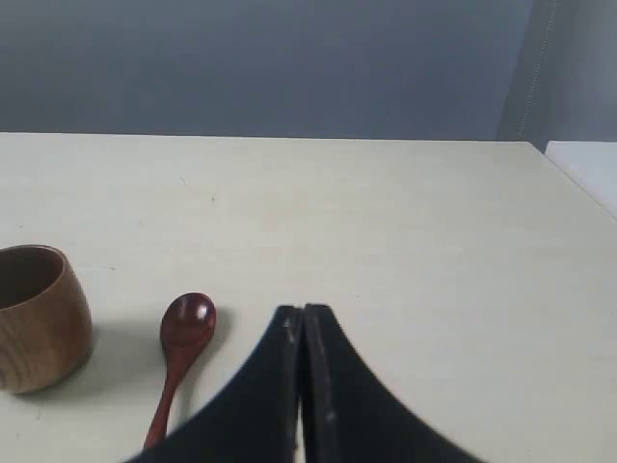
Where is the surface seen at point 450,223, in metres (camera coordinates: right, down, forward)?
(0.153, 0.012, 0.507)

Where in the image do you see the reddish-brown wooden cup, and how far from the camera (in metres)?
(38, 319), 0.283 metres

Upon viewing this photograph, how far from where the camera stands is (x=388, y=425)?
2.68 inches

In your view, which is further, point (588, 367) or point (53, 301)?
point (588, 367)

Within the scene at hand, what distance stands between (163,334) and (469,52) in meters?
0.79

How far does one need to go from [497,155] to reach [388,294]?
1.141 feet

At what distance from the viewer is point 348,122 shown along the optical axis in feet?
3.10

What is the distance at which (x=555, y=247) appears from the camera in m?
0.47

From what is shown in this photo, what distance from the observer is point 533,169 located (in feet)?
2.05

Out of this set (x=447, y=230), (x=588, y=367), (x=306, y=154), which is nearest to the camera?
(x=588, y=367)

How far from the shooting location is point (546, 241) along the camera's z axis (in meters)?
0.48

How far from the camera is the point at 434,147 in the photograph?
2.229 feet

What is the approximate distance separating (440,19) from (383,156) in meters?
0.37

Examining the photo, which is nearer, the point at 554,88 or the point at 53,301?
the point at 53,301

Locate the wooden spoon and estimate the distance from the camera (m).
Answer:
(181, 345), 0.341 m

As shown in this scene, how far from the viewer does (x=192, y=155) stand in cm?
63.0

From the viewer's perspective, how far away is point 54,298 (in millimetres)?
290

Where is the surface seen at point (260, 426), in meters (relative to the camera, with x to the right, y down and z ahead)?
(-0.007, 0.030, 0.067)

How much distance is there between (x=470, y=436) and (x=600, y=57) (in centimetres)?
88.5
